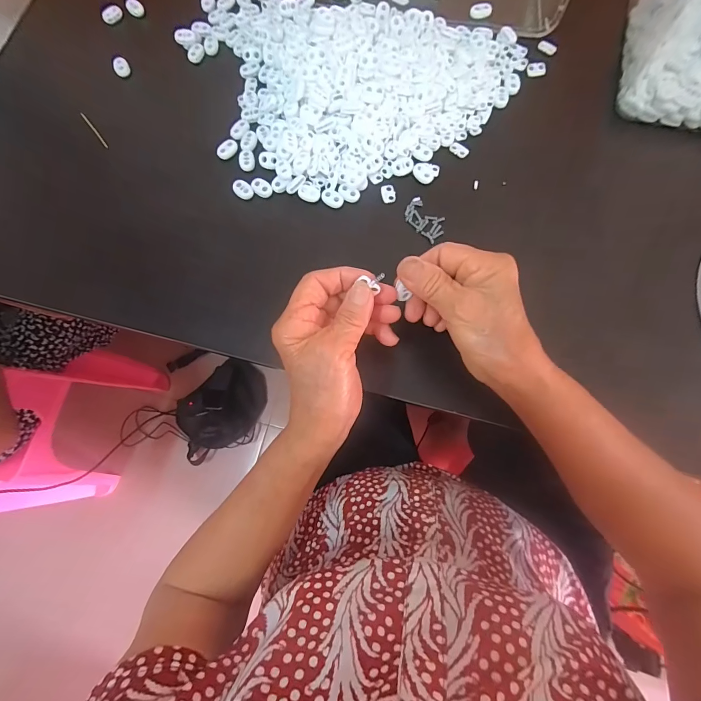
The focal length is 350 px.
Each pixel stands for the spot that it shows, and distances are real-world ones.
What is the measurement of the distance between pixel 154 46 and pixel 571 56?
19.09 inches

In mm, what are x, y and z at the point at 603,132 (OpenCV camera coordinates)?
(256, -220, 358)

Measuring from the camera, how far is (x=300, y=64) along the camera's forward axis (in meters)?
0.359

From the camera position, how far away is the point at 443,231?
336 mm

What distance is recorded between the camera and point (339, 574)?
25.3 centimetres

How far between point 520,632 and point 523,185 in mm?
360

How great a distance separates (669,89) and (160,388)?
4.117 ft

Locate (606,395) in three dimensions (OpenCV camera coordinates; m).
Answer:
(0.222, 0.039, 0.308)

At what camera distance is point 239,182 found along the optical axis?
1.153 ft

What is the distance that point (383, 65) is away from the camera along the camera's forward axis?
35.2 centimetres

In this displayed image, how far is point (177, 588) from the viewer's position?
0.910ft

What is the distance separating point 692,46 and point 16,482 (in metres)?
1.269

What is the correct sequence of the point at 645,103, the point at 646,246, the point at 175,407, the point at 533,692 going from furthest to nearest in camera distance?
the point at 175,407 → the point at 645,103 → the point at 646,246 → the point at 533,692

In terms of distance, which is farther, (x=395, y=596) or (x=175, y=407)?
(x=175, y=407)

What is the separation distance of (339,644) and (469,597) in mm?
86

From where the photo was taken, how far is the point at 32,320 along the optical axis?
70.1cm

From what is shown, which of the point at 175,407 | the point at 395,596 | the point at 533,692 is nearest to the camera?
the point at 533,692

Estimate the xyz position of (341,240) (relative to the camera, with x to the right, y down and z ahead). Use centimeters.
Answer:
(-0.8, -10.7, 34.5)

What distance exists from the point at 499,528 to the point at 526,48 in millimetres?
495

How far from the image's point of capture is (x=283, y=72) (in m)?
0.366

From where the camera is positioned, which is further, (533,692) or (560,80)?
(560,80)

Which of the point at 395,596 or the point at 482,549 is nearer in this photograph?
the point at 395,596

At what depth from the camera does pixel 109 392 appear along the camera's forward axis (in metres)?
0.999
